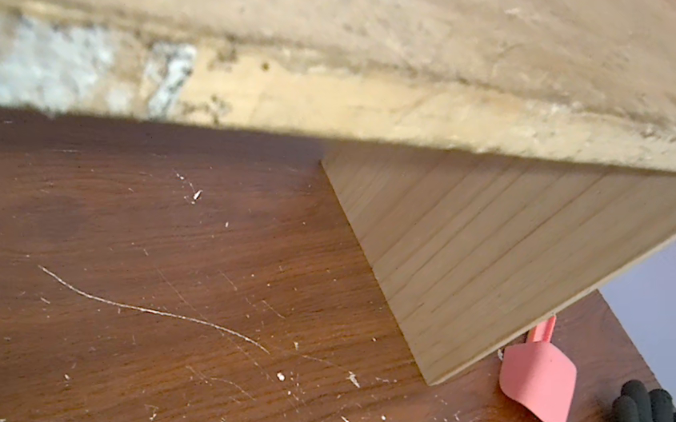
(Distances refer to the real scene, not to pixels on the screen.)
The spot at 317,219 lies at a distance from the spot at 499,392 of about 187 mm.
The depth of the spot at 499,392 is 432 mm.
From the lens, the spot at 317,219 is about 424 mm away.
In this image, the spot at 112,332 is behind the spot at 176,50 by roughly 190 mm.
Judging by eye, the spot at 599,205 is 320 mm from the camera.
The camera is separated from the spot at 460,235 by 377 mm.
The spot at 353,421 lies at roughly 329 mm from the camera.
